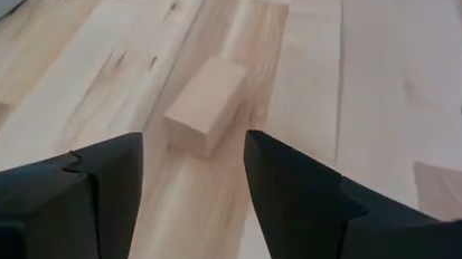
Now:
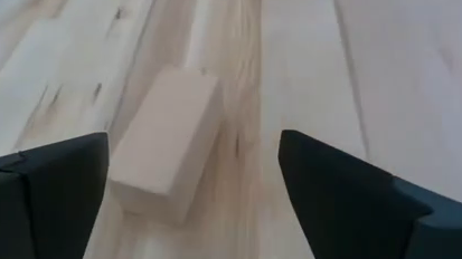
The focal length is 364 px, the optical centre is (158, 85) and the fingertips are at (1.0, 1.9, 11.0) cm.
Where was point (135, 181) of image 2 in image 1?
[186, 122]
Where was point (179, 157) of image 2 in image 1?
[216, 114]
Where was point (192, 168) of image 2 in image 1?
[221, 123]
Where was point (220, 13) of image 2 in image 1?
[253, 22]
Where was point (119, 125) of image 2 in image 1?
[169, 90]
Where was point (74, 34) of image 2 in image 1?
[137, 14]
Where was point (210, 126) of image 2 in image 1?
[235, 102]
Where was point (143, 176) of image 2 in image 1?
[191, 121]
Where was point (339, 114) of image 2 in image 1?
[324, 111]
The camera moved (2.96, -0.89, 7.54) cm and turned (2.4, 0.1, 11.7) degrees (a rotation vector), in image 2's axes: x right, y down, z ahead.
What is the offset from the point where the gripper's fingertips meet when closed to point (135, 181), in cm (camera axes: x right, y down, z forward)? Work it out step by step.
Same point in image 1: (186, 122)
Lens distortion: small
With the camera's turn undone = (186, 122) rotated by (-2.4, -0.1, -11.7) degrees = (194, 131)
Shift in x = 194 - 135 = 59 px
Pixels from centre = 194 - 158 = 36 px
Depth = (focal length * move right - pixels from centre * move ahead) / shift = (364 * 2.96 - 36 * 7.54) / 59 = (1077.44 - 271.44) / 59 = 806 / 59 = 13.7 cm
Right of the camera = (x - centre x) * depth / focal length = (135 - 158) * 13.7 / 364 = -0.9 cm
Down from the camera = (y - centre y) * depth / focal length = (181 - 85) * 13.7 / 364 = 3.6 cm
Offset = (right, down, depth) - fingertips = (-0.9, 3.6, 13.7) - (1.0, 1.9, 11.0) = (-1.9, 1.7, 2.7) cm
Between the fingers? no
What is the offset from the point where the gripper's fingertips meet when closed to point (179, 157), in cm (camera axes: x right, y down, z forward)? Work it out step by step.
Same point in image 1: (216, 114)
Lens distortion: small
With the camera's turn undone = (216, 114) rotated by (-2.4, -0.1, -11.7) degrees = (222, 117)
Shift in x = 222 - 179 = 43 px
Pixels from centre = 222 - 158 = 64 px
Depth = (focal length * move right - pixels from centre * move ahead) / shift = (364 * 2.96 - 64 * 7.54) / 43 = (1077.44 - 482.56) / 43 = 594.88 / 43 = 13.8 cm
Right of the camera = (x - centre x) * depth / focal length = (179 - 158) * 13.8 / 364 = 0.8 cm
Down from the camera = (y - centre y) * depth / focal length = (157 - 85) * 13.8 / 364 = 2.7 cm
Offset = (right, down, depth) - fingertips = (0.8, 2.7, 13.8) - (1.0, 1.9, 11.0) = (-0.2, 0.8, 2.8) cm
Between the fingers? no
